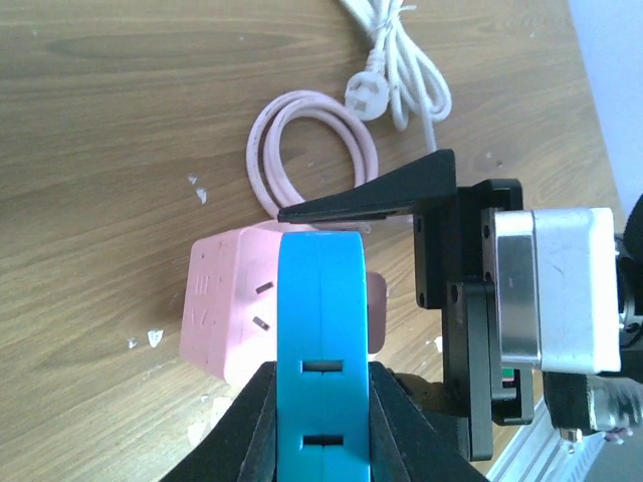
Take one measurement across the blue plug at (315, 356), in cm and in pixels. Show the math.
Actual size ~ 1.6 cm
Edge pixels: (277, 356), (367, 356)
Apparent size = 367 - 277 = 90 px
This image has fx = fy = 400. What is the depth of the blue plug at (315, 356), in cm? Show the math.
Depth = focal length * actual size / apparent size = 400 * 1.6 / 90 = 7.1 cm
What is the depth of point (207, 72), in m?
0.24
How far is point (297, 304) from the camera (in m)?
0.07
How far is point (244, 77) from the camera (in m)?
0.26
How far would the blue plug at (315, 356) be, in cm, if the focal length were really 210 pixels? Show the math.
Depth = focal length * actual size / apparent size = 210 * 1.6 / 90 = 3.7 cm
